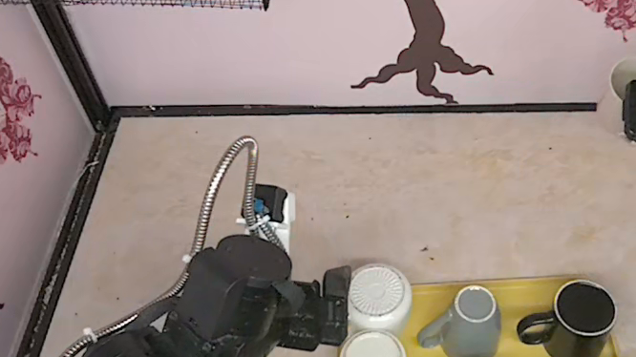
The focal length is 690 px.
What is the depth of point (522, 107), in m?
1.254
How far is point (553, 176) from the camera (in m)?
1.148
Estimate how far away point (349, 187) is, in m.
1.128
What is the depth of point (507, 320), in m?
0.907
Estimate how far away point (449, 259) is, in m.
1.034
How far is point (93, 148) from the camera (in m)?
1.246
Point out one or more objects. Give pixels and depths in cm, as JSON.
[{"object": "all black mug", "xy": [576, 329], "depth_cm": 86.1}, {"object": "grey mug", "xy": [469, 334], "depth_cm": 86.8}]
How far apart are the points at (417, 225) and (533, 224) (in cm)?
18.1
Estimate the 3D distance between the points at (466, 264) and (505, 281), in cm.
6.3
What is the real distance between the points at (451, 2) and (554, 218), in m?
0.386
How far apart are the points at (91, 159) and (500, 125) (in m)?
0.729
